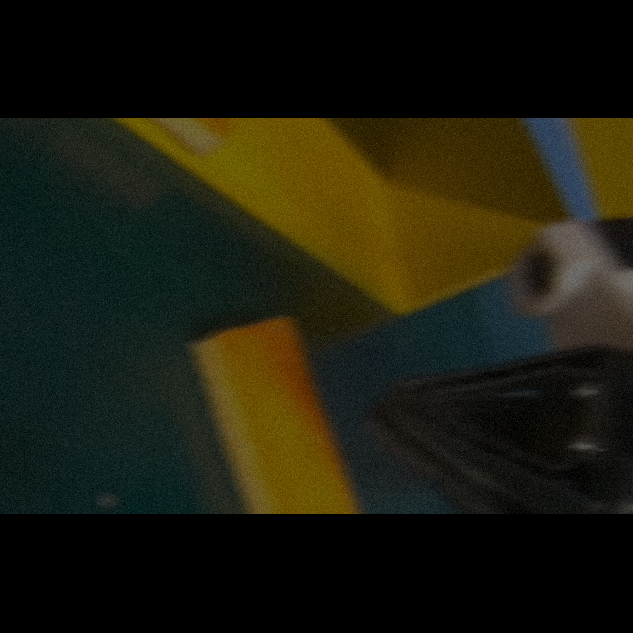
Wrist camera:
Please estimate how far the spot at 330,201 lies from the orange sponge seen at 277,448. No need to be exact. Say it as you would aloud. Twenty-one centimetres.
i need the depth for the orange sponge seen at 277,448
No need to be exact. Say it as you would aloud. Twenty-five centimetres.
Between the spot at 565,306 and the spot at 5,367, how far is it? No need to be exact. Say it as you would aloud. Twenty-five centimetres.
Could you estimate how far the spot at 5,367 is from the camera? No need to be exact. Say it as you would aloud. Sixteen centimetres.
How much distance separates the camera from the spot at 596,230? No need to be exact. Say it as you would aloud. Twenty-nine centimetres.
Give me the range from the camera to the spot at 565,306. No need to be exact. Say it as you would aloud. Twenty-nine centimetres.
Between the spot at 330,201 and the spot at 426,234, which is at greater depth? The spot at 426,234.
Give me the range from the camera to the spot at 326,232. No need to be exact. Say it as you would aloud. Thirty-nine centimetres.
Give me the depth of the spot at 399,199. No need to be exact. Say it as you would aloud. Fifty-two centimetres.
